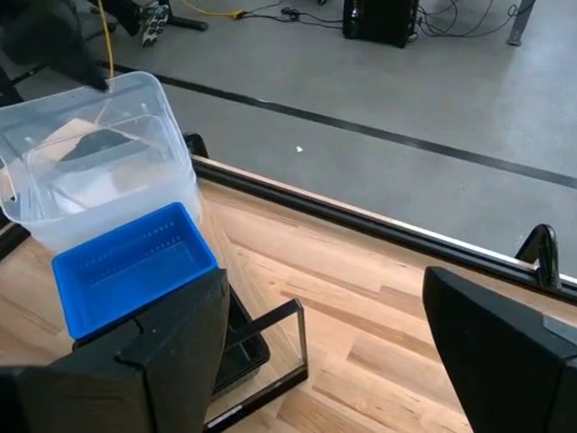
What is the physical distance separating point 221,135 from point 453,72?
158.9 centimetres

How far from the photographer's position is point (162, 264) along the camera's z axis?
49.7cm

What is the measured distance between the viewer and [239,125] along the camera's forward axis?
7.584 feet

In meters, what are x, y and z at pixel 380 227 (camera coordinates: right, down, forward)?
(0.135, 0.017, 0.569)

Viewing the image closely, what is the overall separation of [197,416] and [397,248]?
502mm

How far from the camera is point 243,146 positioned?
218.8 centimetres

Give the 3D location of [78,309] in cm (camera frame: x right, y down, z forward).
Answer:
(-21.9, 9.8, 40.9)

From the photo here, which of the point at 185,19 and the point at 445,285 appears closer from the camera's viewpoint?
the point at 445,285

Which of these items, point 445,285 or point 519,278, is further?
point 519,278

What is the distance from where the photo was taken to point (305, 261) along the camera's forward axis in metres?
0.549

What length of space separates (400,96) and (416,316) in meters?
2.186

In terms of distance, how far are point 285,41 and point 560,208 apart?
2200mm

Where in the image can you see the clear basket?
(82,144)

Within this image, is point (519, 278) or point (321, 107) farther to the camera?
point (321, 107)

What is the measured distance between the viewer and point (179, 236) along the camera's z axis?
1.659ft

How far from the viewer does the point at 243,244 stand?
57.6cm

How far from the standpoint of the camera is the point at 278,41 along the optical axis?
2994mm

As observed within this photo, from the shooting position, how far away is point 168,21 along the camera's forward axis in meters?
3.254
